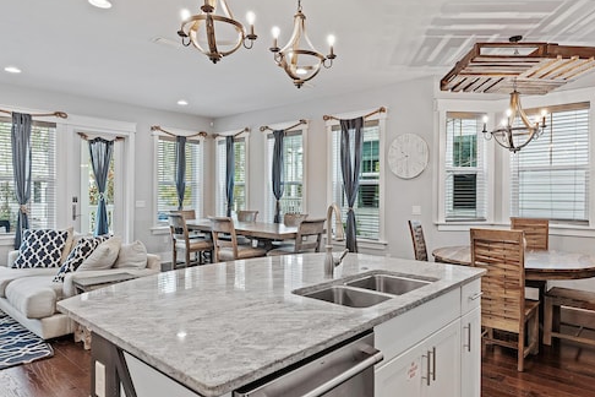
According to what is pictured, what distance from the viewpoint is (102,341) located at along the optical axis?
150 cm

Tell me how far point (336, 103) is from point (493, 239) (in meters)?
3.89

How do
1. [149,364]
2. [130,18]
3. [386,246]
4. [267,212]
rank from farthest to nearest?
1. [267,212]
2. [386,246]
3. [130,18]
4. [149,364]

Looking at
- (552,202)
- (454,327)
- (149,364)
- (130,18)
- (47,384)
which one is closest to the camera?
(149,364)

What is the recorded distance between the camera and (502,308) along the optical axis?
3042mm

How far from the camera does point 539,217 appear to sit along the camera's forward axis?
4.87 metres

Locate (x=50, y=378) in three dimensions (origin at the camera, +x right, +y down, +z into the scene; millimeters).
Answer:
(-1741, 1275, 3018)

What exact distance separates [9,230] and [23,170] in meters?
0.88

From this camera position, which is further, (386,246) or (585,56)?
(386,246)

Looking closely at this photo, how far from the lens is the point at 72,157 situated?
6.65 m

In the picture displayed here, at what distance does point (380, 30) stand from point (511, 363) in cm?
308

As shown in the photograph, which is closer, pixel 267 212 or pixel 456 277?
pixel 456 277

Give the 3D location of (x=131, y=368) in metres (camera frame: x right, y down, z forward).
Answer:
(-0.53, 0.54, 1.34)

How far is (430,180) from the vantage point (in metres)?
5.27

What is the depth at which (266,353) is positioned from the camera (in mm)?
1145

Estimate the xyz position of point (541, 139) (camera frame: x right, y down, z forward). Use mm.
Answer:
(2989, -725, 4879)

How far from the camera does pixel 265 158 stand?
7.44m

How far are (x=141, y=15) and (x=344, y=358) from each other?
3.50 meters

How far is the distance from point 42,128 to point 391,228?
531 cm

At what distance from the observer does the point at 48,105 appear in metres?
6.39

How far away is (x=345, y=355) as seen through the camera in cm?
133

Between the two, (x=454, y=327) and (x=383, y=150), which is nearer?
(x=454, y=327)

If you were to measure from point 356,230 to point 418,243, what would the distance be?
195cm
